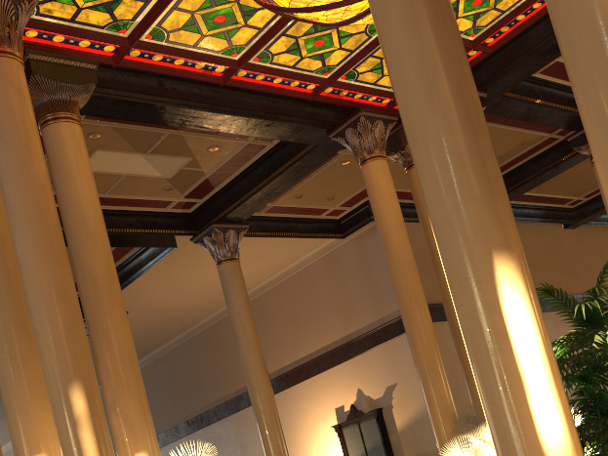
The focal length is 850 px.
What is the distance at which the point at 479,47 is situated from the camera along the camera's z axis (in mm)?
10566

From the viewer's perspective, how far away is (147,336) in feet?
66.6

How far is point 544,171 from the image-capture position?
1474 cm

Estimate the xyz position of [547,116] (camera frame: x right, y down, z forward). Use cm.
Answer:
(348, -162, 1238)

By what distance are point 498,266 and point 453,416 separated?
6.80 m

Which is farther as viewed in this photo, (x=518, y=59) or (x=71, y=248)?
(x=518, y=59)

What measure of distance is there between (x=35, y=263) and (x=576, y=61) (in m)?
4.71

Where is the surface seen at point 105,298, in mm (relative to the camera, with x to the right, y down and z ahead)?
(-1708, 637, 7821)

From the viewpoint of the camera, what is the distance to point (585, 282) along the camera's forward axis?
60.6 feet

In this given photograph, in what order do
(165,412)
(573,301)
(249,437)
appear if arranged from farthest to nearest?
(165,412) → (249,437) → (573,301)

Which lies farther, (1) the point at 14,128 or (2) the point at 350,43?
(2) the point at 350,43

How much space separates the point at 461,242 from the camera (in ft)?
11.5

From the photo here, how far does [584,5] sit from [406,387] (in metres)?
12.6

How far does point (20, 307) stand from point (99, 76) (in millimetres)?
2851

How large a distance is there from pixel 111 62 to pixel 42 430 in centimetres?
387

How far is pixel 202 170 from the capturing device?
39.8 ft

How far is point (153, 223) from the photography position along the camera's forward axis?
1316cm

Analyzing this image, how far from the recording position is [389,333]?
1551 cm

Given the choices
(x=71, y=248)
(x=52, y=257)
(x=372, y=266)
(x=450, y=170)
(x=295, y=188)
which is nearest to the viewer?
(x=450, y=170)

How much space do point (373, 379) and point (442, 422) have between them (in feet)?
19.9

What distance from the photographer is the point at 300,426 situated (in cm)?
1748

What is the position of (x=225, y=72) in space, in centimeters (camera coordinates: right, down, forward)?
(-83, -163, 990)

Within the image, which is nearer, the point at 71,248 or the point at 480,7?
the point at 71,248
